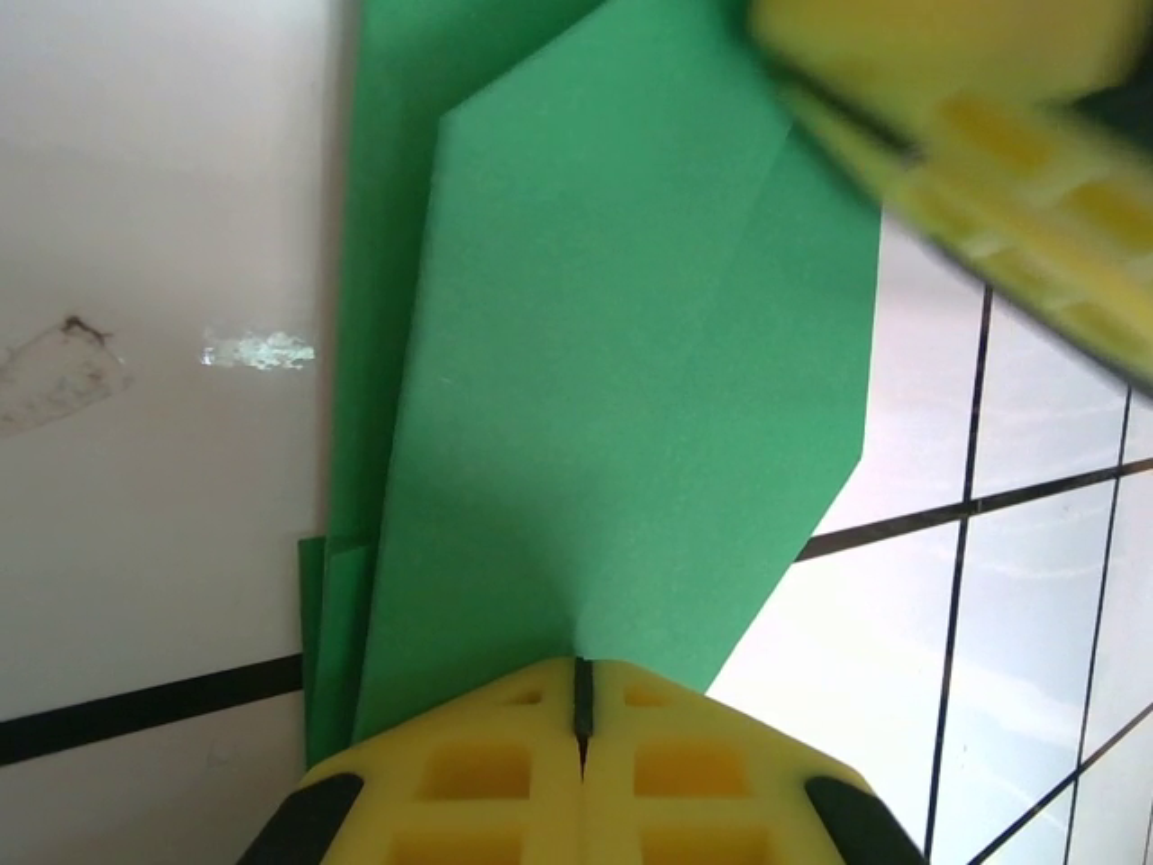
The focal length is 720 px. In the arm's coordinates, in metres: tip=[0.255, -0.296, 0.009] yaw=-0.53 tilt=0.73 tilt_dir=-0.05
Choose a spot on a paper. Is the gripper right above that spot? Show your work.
Paper: at (613, 361)
Spot straight below the gripper: (570, 688)
Error right in the image ≈ 0.001 m
Error up in the image ≈ 0.044 m
Image right, in the arm's axes = (cos(yaw), sin(yaw)) = (cos(-0.53), sin(-0.53)) = (0.863, -0.506)
Image up, in the arm's axes = (-sin(yaw), cos(yaw)) = (0.506, 0.863)
Move = error right * image right + error up * image up = 0.001 * (0.863, -0.506) + 0.044 * (0.506, 0.863) = (0.023, 0.037) m
New position = tip + move = (0.255, -0.296) + (0.023, 0.037) = (0.278, -0.259) m
Distance to move = sqrt(0.023^2 + 0.037^2) = 0.044 m
Lined up (within 0.02 m)? 0.044 >= 0.02, so no
